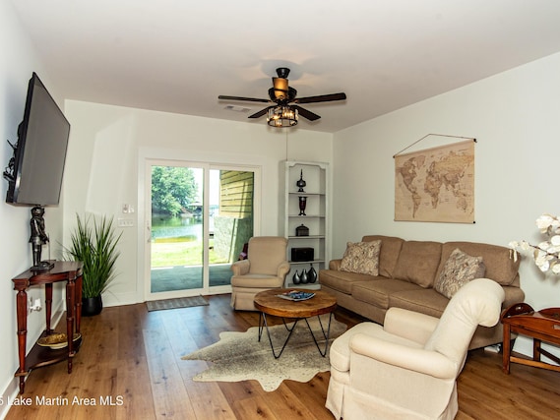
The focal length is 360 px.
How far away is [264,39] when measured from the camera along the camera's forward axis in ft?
9.48

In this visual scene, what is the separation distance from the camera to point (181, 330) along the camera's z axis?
154 inches

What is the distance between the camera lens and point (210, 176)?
5523 millimetres

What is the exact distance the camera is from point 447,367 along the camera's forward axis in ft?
6.26

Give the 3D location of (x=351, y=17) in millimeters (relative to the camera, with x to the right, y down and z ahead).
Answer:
(508, -1362, 2541)

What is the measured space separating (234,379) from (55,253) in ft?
9.17

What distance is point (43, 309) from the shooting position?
3.55 m

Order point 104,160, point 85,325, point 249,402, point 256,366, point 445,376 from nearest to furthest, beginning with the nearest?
1. point 445,376
2. point 249,402
3. point 256,366
4. point 85,325
5. point 104,160

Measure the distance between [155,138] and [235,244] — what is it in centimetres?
200

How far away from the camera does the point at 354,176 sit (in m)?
5.73

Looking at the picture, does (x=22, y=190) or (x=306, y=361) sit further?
(x=306, y=361)

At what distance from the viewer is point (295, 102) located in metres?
3.33

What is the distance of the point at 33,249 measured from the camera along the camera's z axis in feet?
9.12

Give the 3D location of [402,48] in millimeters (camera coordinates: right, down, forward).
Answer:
(1029, -1361, 3032)

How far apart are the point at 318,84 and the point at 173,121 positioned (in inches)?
92.7

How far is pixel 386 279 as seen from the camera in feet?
14.2

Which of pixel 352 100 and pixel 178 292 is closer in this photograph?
pixel 352 100

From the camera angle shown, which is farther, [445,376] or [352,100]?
[352,100]

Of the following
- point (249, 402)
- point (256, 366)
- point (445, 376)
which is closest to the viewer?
point (445, 376)

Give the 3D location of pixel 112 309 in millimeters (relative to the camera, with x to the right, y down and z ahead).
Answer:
(-2181, 1297, 4719)

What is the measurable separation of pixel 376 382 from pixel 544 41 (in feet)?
9.65

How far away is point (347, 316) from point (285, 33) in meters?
3.28

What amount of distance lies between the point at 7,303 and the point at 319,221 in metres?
4.56
